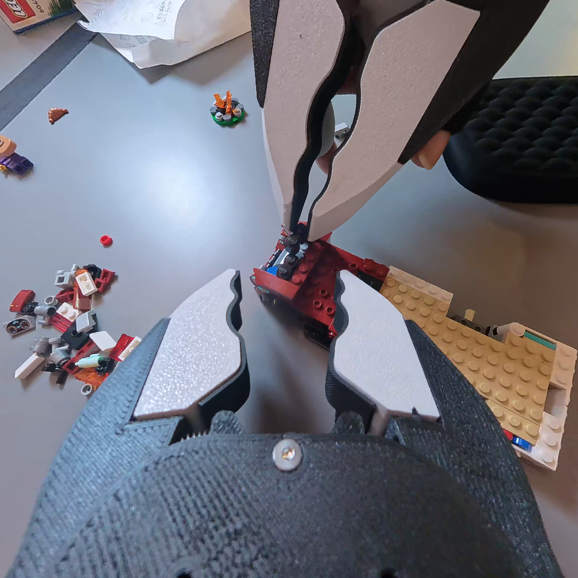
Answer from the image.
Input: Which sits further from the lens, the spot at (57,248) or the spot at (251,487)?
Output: the spot at (57,248)
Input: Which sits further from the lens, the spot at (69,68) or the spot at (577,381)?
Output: the spot at (69,68)
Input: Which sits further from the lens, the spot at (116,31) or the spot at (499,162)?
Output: the spot at (116,31)
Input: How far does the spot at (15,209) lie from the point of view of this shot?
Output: 20.9 centimetres
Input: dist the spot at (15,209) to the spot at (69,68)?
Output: 20.3 centimetres
